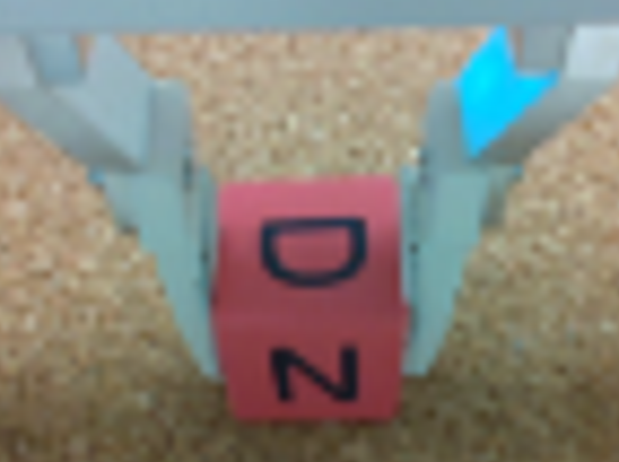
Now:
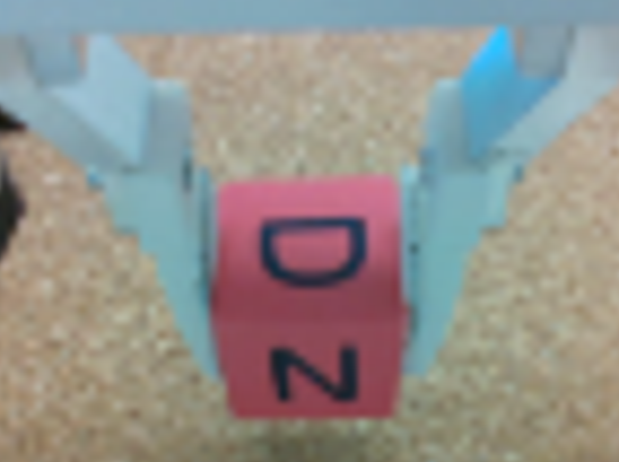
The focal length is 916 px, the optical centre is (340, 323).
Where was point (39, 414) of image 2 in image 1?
[36, 353]
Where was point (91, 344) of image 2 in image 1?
[83, 265]
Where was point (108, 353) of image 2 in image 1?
[106, 272]
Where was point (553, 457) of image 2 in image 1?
out of view
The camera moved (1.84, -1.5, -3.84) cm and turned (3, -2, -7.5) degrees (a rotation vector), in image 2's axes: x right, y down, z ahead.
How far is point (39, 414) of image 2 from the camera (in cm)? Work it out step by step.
Same point in image 1: (36, 353)
Lens distortion: small
With the camera's turn undone = (36, 353) rotated by (-3, 2, 7.5) degrees = (66, 363)
Parallax in y = 363 - 414 = -51 px
Pixels from centre = 363 - 323 = 40 px
Depth = (focal length × move down - pixels from centre × move ahead) / parallax = (916 × (-1.5) - 40 × (-3.84)) / (-51) = (-1374 - (-153.6)) / (-51) = -1220.4 / (-51) = 23.9 cm
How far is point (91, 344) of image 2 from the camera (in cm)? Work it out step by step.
Same point in image 1: (83, 265)
Lens distortion: small
With the camera's turn undone = (83, 265) rotated by (-3, 2, 7.5) degrees = (124, 283)
Parallax in y = 283 - 344 = -61 px
Pixels from centre = 283 - 323 = -40 px
Depth = (focal length × move down - pixels from centre × move ahead) / parallax = (916 × (-1.5) - (-40) × (-3.84)) / (-61) = (-1374 - 153.6) / (-61) = -1527.6 / (-61) = 25.0 cm
